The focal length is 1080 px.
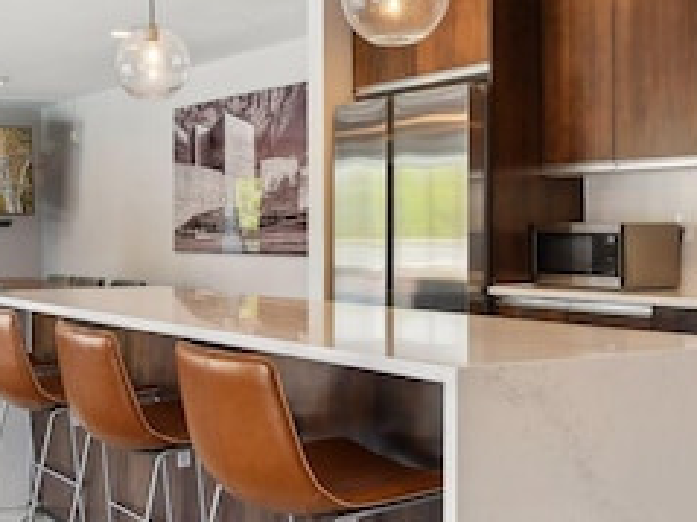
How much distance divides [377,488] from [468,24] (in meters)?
3.37

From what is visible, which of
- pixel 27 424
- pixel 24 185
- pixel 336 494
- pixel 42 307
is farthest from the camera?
pixel 24 185

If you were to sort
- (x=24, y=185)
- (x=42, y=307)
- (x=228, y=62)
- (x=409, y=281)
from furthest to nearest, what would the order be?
(x=24, y=185)
(x=228, y=62)
(x=409, y=281)
(x=42, y=307)

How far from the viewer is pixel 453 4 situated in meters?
5.34

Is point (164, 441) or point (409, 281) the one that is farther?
point (409, 281)

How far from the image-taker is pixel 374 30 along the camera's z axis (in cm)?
332

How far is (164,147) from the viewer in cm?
918

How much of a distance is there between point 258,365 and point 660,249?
3.09 m

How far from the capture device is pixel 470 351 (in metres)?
2.36

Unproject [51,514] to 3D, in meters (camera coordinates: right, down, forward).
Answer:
(-1.28, 1.10, 4.51)

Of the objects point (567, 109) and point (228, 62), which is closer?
point (567, 109)

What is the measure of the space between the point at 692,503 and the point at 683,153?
2.53 meters

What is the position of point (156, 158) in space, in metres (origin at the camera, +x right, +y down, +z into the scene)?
(-1.70, -0.90, 9.31)

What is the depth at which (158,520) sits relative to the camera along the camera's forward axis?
376 cm

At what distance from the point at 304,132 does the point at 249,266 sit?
1.22 metres

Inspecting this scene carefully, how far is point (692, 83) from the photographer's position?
15.6 ft

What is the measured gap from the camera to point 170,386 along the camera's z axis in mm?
3681

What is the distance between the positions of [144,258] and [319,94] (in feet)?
14.0

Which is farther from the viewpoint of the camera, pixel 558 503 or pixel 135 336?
pixel 135 336

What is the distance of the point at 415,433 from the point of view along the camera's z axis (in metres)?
2.76

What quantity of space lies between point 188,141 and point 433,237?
4047 millimetres

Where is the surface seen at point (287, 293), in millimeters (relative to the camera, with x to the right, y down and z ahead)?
(-453, 228, 7687)

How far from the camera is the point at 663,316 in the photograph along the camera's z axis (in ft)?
14.4
